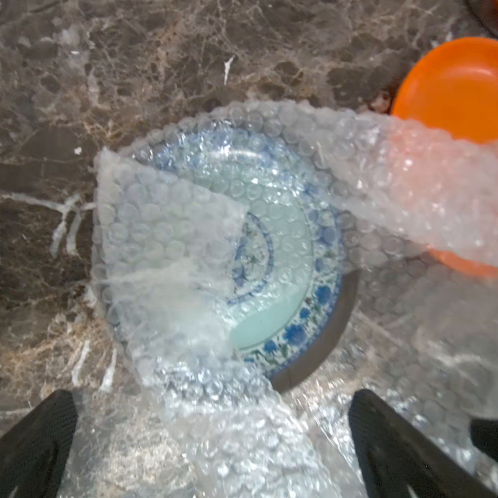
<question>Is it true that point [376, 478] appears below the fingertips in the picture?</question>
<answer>Yes.</answer>
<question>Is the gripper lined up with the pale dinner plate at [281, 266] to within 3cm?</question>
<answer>no</answer>
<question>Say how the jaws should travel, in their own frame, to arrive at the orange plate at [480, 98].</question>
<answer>Go 19.6cm right, 8.8cm up and 16.4cm forward.</answer>
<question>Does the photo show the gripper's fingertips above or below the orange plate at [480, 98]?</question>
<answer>In the photo, the gripper's fingertips are below the orange plate at [480, 98].</answer>
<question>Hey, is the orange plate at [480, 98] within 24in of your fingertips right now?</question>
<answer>yes</answer>
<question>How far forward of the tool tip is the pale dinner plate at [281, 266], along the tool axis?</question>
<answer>The pale dinner plate at [281, 266] is 8.8cm ahead.</answer>
